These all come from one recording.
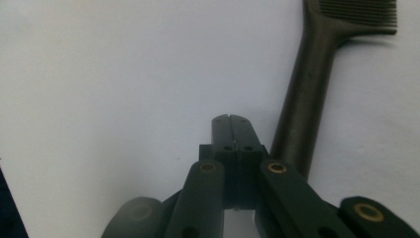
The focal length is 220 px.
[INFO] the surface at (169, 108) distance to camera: 15 cm.
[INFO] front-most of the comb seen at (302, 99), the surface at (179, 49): The comb seen at (302, 99).
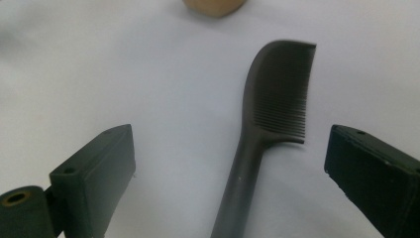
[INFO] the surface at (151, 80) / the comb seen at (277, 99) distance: 12 cm.
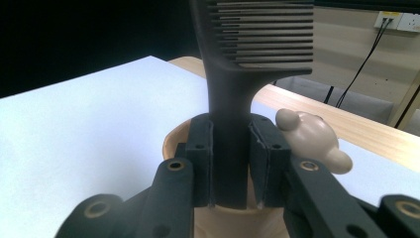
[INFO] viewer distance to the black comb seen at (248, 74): 9 cm.
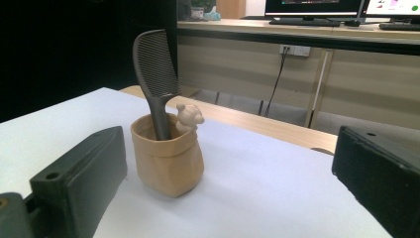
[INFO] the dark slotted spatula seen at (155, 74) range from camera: 29 cm.
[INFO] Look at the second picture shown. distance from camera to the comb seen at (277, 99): 17 cm.
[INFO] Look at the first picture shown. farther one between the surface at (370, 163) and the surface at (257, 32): The surface at (257, 32).
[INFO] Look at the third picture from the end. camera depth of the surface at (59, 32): 29 cm.
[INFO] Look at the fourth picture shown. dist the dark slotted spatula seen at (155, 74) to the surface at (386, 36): 114 cm.
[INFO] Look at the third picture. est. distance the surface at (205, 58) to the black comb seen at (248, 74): 2 cm.
